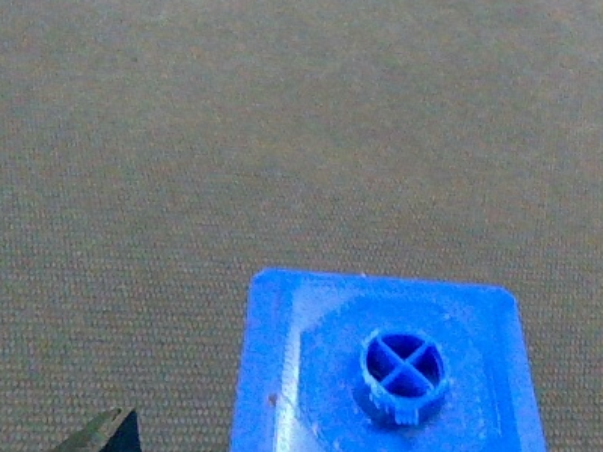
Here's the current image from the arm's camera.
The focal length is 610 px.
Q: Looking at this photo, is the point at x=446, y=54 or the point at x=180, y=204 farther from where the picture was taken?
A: The point at x=446, y=54
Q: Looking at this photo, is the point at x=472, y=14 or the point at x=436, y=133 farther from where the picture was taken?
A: The point at x=472, y=14
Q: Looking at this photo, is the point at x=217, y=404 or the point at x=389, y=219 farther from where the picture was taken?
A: The point at x=389, y=219
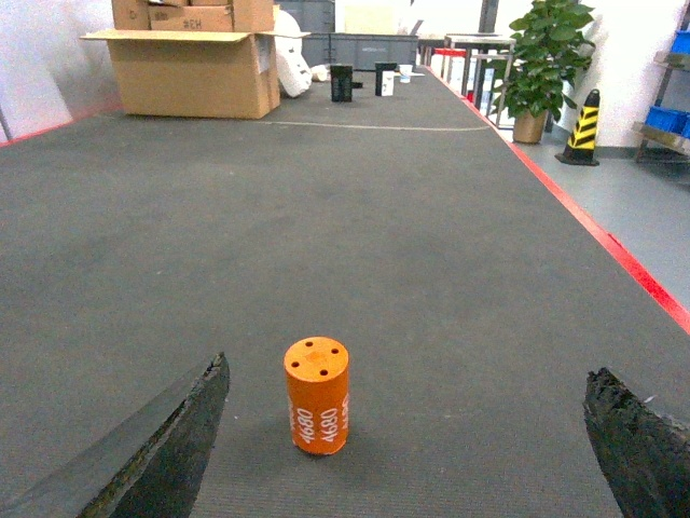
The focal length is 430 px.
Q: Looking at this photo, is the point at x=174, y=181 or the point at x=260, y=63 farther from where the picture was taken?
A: The point at x=260, y=63
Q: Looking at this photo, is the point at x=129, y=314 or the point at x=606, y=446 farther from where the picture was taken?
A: The point at x=129, y=314
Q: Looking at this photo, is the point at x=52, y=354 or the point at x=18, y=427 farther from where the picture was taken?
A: The point at x=52, y=354
